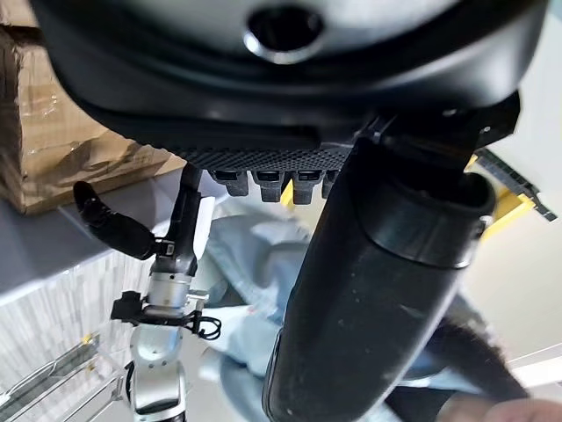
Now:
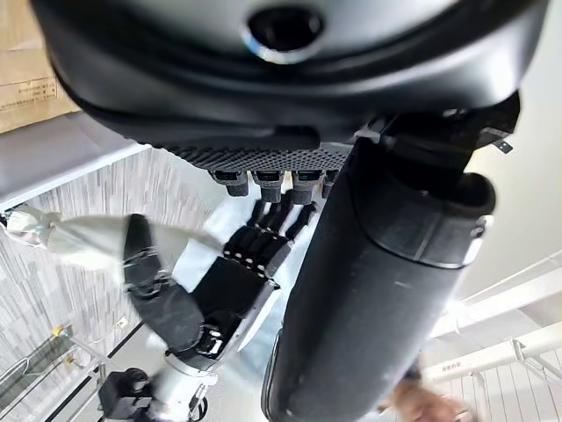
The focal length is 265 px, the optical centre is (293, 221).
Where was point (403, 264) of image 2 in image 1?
on the gripper
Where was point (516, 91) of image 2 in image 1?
on the gripper
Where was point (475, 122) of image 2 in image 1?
on the gripper
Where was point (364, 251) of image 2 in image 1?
on the gripper
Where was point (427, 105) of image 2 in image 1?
on the gripper
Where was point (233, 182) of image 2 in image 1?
on the gripper
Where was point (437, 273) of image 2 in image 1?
on the gripper
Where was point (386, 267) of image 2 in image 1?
on the gripper
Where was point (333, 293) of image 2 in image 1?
on the gripper
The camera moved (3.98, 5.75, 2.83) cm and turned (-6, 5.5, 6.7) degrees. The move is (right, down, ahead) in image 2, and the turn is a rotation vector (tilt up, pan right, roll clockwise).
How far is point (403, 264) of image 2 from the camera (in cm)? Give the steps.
In image 1: it moves with the camera, so can't triangulate
Depth by eye ≈ 6.9 cm
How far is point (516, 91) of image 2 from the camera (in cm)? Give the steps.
In image 1: it moves with the camera, so can't triangulate
Depth by eye ≈ 5.6 cm
